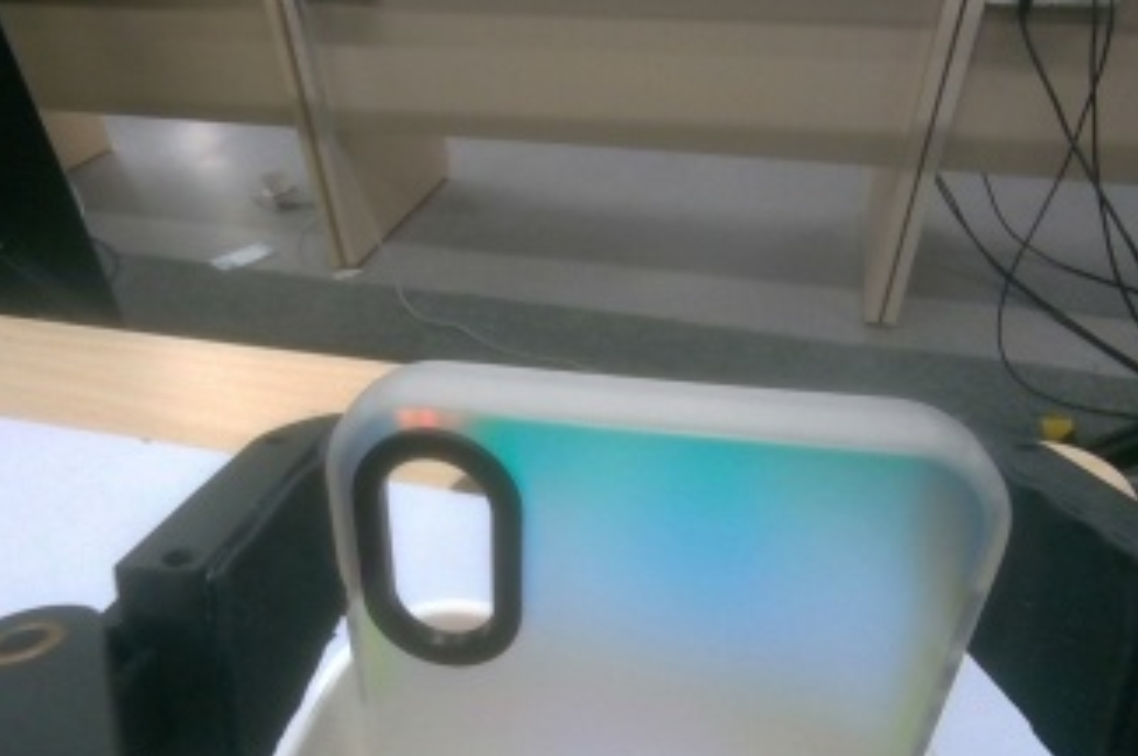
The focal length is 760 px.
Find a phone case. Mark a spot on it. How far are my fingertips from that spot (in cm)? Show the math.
Where the fingertips would meet: pixel (627, 451), depth ≈ 11.2 cm
Phone case: pixel (751, 533), depth ≈ 7.9 cm
Forward = object depth - fingertip depth = 7.9 - 11.2 = -3.3 cm
Right of the fingertips ≈ 1.0 cm
Down from the fingertips ≈ 0.7 cm
Total distance = sqrt(forward^2 + right^2 + down^2) = sqrt((-3.3)^2 + 1.0^2 + 0.7^2) = 3.5 cm
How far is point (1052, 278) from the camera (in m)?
1.665
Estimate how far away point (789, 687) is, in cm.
8.7
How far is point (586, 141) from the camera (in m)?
1.481
